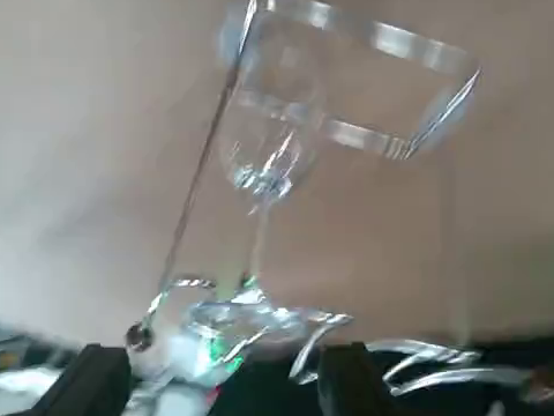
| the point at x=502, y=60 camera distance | 37 centimeters |
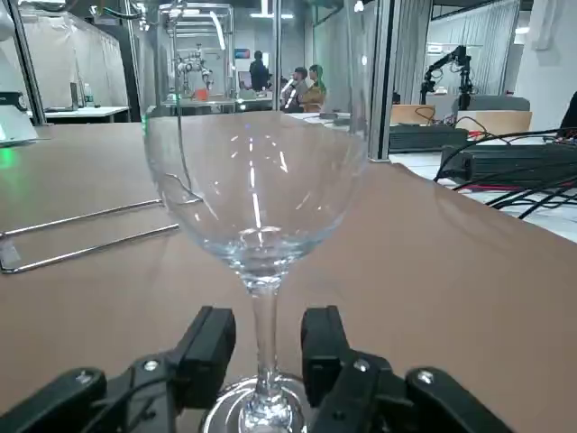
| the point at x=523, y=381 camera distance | 20 centimeters |
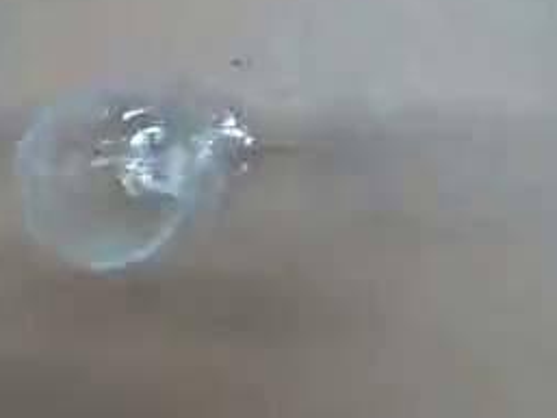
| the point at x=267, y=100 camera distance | 48 centimeters |
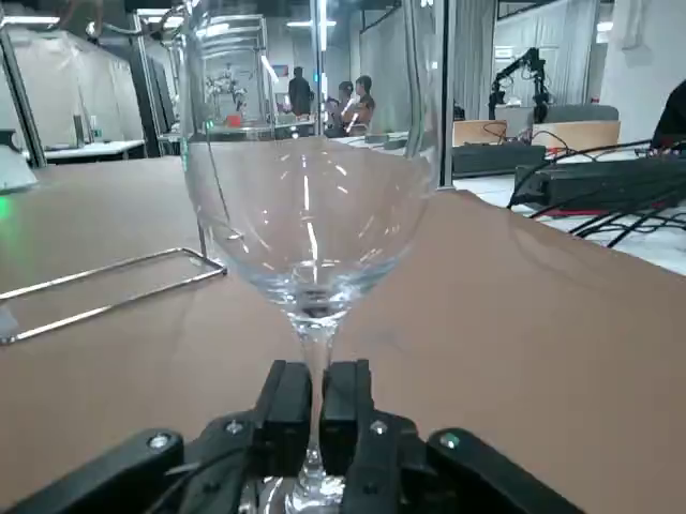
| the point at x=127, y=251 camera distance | 54 centimeters |
